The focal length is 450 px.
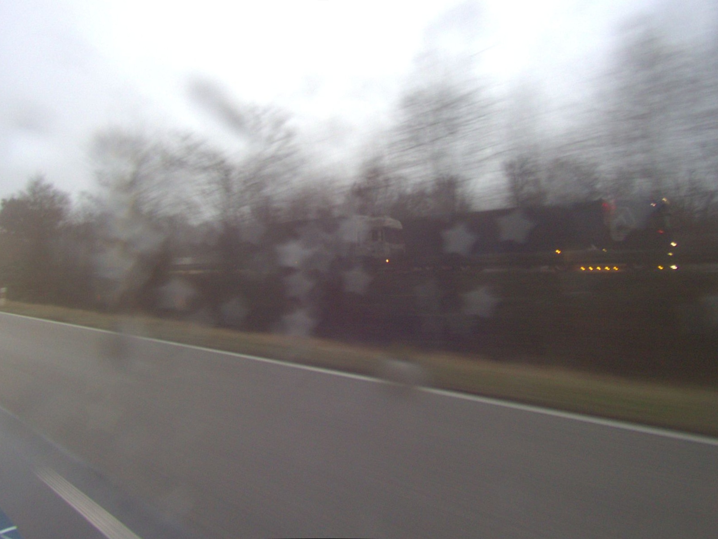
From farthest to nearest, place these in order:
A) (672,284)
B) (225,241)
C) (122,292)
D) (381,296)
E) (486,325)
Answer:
(122,292)
(225,241)
(381,296)
(486,325)
(672,284)

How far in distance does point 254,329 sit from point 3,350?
636 cm

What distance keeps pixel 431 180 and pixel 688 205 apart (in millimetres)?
4940

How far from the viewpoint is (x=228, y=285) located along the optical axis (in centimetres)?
1504

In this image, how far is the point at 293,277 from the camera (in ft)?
50.0

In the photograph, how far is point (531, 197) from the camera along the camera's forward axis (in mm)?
12638

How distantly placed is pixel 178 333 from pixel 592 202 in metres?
9.55

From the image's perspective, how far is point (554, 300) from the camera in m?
8.82

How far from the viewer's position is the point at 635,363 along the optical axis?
27.0 feet

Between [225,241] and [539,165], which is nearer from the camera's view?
[539,165]

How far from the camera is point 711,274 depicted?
7670 millimetres

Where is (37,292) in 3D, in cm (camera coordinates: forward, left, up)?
(2547, 1924, -132)

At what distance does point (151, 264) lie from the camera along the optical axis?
18040 millimetres

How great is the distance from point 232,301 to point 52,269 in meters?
18.5

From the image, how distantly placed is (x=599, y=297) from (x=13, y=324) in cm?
1617

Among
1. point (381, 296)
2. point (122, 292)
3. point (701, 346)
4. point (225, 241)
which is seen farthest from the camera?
point (122, 292)

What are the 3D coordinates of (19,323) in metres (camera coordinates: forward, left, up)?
(13.96, 11.20, -1.72)

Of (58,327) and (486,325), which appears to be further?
(58,327)

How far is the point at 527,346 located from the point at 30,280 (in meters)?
28.2

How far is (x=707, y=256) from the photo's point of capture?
7760 millimetres

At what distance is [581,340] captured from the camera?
8.45m

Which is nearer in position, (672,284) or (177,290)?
(672,284)

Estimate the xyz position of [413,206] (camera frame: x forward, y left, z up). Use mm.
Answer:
(10705, -1282, 1439)
